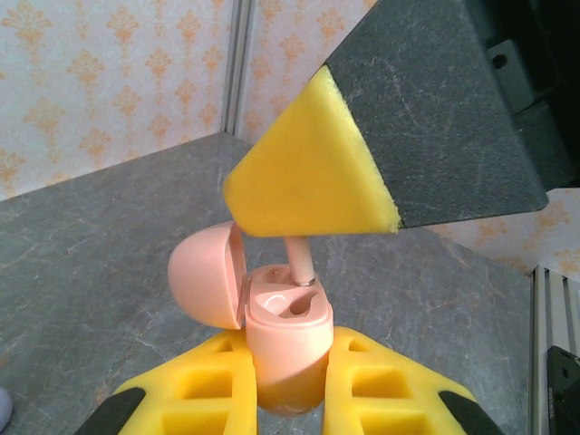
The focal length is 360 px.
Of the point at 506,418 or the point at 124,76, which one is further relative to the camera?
the point at 124,76

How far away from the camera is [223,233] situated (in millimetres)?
81

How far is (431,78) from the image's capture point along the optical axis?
66 millimetres

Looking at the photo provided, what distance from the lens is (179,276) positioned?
0.077 metres

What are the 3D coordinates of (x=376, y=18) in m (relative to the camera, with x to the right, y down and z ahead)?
(0.017, -0.037, 0.065)

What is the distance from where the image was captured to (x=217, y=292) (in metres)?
0.072

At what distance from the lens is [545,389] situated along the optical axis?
16.60 inches

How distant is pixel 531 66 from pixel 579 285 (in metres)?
0.727

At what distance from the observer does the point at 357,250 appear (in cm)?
57.5

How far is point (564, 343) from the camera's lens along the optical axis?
0.495m

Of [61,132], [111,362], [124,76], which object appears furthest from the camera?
[124,76]

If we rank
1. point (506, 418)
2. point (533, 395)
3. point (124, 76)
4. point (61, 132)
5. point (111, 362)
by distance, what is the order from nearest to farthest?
point (111, 362) < point (506, 418) < point (533, 395) < point (61, 132) < point (124, 76)

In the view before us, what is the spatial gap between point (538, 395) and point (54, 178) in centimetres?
74.9

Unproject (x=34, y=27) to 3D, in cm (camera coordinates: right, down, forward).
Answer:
(-33.5, -25.5, 47.3)

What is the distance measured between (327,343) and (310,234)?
0.023m

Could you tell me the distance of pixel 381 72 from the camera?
0.218 ft

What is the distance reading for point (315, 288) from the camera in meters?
0.089

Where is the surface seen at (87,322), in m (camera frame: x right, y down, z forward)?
(-0.211, 0.110, 0.376)

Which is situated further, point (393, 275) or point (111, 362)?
point (393, 275)

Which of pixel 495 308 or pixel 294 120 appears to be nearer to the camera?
pixel 294 120

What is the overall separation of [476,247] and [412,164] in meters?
0.723

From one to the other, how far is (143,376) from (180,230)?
48.1 centimetres

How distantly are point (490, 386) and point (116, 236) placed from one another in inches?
20.09
